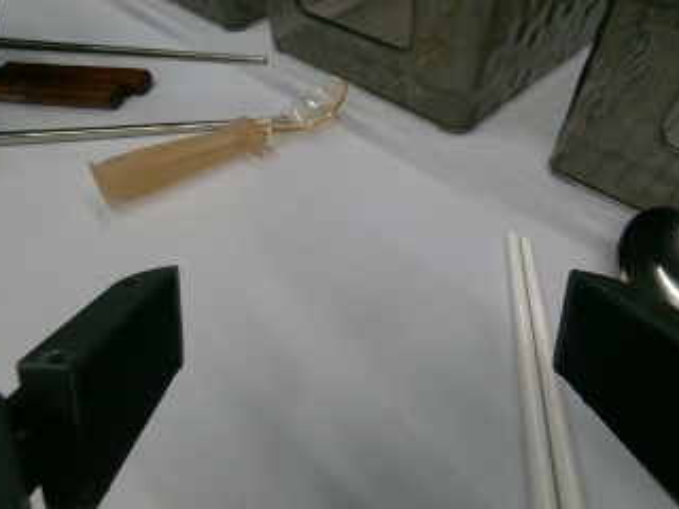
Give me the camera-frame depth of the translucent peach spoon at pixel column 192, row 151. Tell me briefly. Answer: Around 21 cm.
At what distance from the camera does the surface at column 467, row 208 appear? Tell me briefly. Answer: Somewhere near 20 cm.
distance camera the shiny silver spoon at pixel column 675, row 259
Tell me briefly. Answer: 16 cm.
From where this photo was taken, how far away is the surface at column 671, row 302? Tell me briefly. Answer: About 15 cm.
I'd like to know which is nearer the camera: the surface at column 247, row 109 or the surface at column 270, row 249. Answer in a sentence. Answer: It's the surface at column 270, row 249.
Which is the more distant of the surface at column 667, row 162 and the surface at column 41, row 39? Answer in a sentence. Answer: The surface at column 41, row 39 is the more distant one.
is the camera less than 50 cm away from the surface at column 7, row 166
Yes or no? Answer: yes
